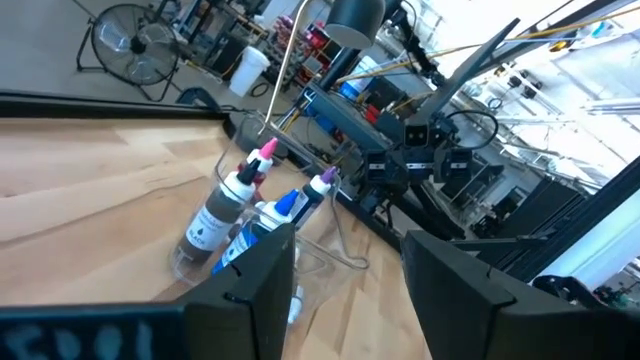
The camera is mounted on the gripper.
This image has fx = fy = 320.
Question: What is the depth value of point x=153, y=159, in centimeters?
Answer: 42.9

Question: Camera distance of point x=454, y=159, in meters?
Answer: 0.563

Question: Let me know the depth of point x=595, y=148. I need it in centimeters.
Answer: 404.2

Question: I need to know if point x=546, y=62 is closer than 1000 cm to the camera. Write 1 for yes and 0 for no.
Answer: 1

